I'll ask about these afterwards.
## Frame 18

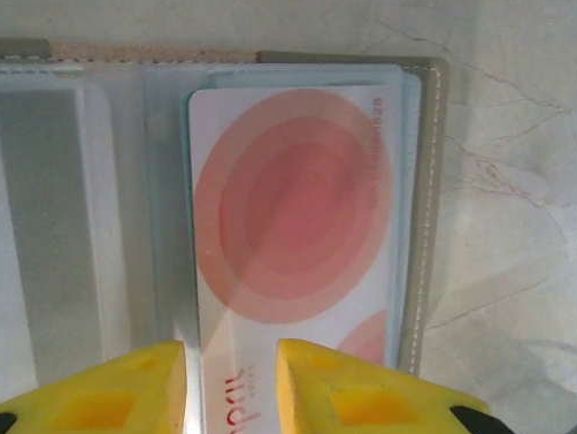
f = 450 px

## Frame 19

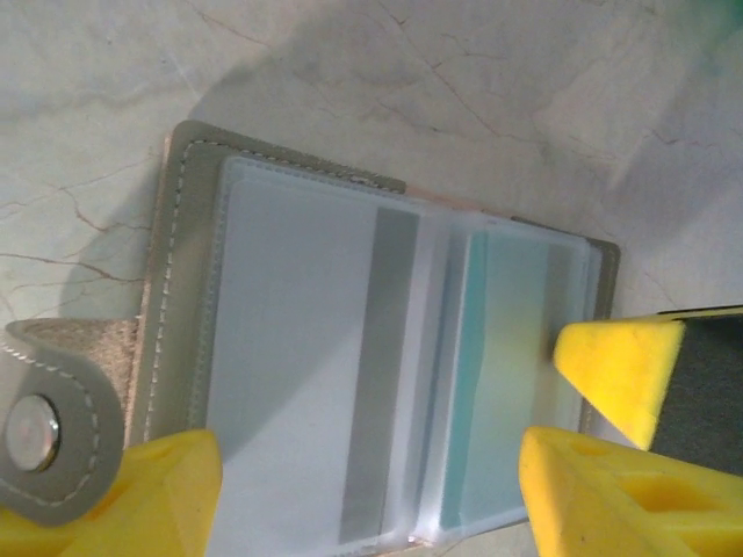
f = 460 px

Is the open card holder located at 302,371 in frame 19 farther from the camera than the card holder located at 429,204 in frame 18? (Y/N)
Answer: N
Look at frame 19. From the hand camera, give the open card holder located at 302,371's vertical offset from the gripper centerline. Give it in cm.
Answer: 0.7 cm up
